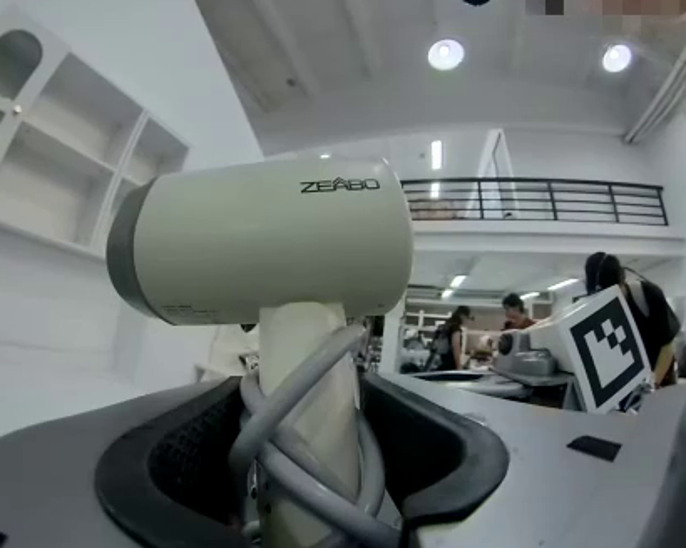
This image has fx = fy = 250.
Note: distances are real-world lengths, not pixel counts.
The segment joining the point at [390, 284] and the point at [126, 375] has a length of 4 ft.
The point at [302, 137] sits 16 ft from the camera.
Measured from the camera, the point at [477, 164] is 17 ft away.
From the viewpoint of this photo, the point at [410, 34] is 11 ft away.
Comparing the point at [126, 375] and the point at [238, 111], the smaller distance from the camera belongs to the point at [126, 375].
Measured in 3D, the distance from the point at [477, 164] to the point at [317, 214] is 21 ft.
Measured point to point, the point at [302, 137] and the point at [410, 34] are 10 ft apart.
